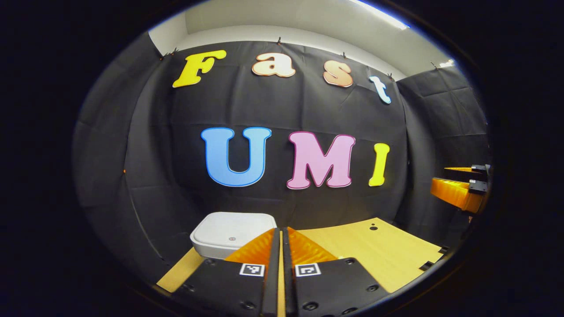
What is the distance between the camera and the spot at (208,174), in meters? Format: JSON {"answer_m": 0.622}
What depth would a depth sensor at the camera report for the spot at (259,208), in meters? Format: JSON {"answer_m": 0.684}
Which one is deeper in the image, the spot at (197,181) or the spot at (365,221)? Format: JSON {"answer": "spot at (365,221)"}
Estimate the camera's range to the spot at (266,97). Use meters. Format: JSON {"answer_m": 0.617}
